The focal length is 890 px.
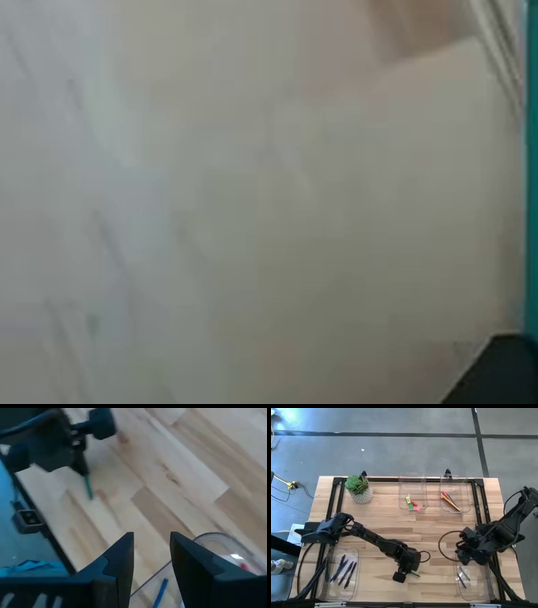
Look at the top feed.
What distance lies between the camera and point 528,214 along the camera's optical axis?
10.2 cm

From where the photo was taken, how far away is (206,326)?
10.7 centimetres

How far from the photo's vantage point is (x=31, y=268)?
0.354 ft

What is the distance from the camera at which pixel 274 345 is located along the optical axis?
0.106 m

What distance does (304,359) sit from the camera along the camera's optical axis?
0.347ft

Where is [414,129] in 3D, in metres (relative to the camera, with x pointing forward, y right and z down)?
(0.109, 0.018, -0.009)

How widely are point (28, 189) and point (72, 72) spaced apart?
0.047ft

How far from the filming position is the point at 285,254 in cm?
10.8

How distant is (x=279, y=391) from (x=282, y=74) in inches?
1.49

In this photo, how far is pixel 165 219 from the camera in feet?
0.356

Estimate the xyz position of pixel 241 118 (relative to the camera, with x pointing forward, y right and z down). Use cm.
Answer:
(11.0, -0.3, -1.0)

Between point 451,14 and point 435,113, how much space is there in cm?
1.3

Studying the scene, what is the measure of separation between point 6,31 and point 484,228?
0.198 feet

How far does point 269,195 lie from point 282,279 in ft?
0.034

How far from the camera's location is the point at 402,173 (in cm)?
10.9

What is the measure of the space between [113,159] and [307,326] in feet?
0.097

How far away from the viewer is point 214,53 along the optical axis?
11.1 centimetres

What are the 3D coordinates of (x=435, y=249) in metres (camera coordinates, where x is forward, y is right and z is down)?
(0.107, 0.020, 0.006)
